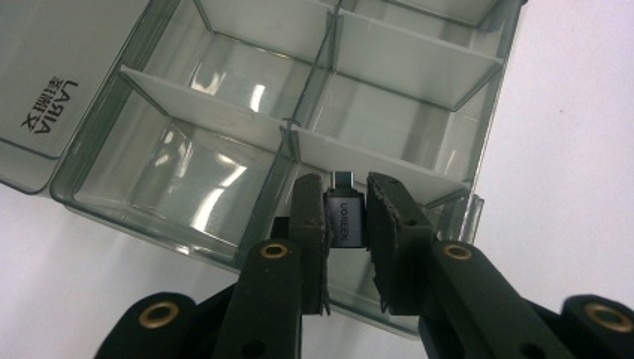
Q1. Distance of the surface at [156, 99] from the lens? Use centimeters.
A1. 13.3 centimeters

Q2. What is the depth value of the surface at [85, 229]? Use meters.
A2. 0.144 meters

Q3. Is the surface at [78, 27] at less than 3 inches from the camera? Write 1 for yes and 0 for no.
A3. 0

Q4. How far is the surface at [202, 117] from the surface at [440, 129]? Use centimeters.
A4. 10.8 centimeters

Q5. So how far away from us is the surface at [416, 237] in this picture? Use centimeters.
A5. 7.2 centimeters

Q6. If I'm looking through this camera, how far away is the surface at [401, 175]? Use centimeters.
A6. 10.7 centimeters

